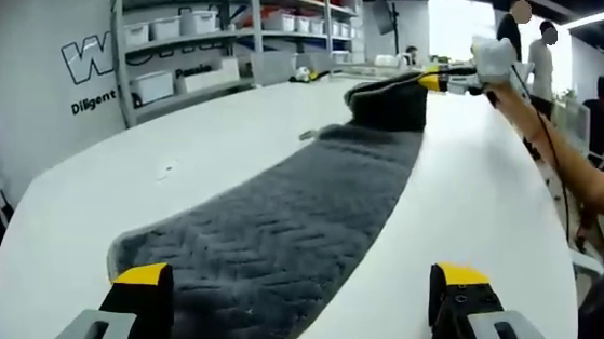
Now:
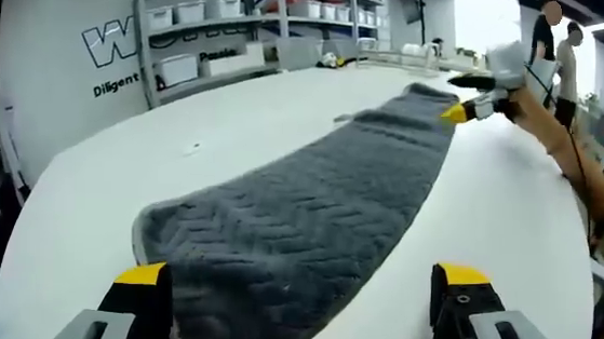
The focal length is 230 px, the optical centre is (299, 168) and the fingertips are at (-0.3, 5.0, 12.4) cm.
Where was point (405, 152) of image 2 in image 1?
[371, 169]
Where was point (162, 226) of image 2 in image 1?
[134, 254]
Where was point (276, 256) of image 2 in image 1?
[240, 281]
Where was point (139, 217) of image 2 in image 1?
[113, 246]
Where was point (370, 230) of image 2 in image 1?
[332, 251]
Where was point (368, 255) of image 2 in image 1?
[330, 276]
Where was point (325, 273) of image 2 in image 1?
[287, 296]
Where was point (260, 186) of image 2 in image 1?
[226, 211]
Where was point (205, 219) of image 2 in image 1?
[175, 246]
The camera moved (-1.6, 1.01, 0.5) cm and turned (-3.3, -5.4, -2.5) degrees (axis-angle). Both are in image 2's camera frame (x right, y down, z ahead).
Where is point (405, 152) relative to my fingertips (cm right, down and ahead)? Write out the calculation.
Match in image 1: (371, 169)
Lens distortion: small
Corrected for the turn = (371, 169) rotated by (3.3, 5.4, 2.5) degrees = (396, 159)
Parallax in x = 396 - 405 = -9 px, too small to triangulate
Estimated depth ≈ 28.6 cm
Right of the camera ≈ 14.3 cm
Down from the camera ≈ -2.1 cm
From the fingertips = (right, down, depth) - fingertips = (14.3, -2.1, 28.6) - (-0.3, 5.0, 12.4) = (14.6, -7.1, 16.2) cm
Would closing now pinch that exact spot? no
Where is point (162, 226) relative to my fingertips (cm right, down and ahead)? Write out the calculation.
Match in image 1: (134, 254)
Lens distortion: too large to triangulate
Estimated depth ≈ 18.0 cm
Right of the camera ≈ -12.7 cm
Down from the camera ≈ 5.4 cm
From the fingertips = (right, down, depth) - fingertips = (-12.7, 5.4, 18.0) - (-0.3, 5.0, 12.4) = (-12.4, 0.4, 5.6) cm
Would closing now pinch that exact spot? no
